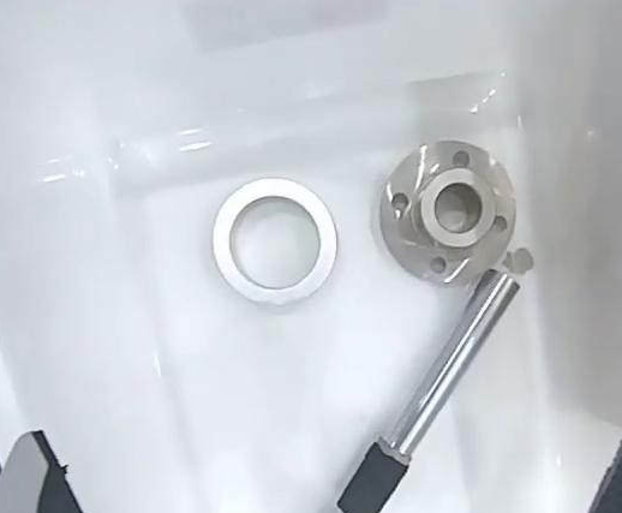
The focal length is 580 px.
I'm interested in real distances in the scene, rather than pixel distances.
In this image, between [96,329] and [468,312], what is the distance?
0.521 feet

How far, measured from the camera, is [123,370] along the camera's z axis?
0.827ft

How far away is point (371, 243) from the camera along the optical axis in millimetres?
256

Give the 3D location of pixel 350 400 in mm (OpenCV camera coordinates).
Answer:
(17, 67, 257)

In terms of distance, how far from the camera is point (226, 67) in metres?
0.236

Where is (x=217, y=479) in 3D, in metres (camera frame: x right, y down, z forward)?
(-0.044, 0.104, 0.258)

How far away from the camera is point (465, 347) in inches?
9.84

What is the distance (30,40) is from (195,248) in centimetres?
9.6

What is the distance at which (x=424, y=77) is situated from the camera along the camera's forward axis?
0.830 feet

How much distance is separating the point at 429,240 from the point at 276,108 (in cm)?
8.4

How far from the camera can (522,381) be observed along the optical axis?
0.255 meters

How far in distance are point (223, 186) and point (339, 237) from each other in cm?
5.3

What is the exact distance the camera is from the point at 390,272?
0.256 metres

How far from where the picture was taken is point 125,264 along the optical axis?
0.257 metres

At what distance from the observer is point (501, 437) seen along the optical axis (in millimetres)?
256

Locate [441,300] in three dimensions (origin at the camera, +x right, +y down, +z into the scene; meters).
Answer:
(0.057, 0.021, 0.256)

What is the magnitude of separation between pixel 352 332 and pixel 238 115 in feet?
0.338

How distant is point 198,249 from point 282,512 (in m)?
0.127
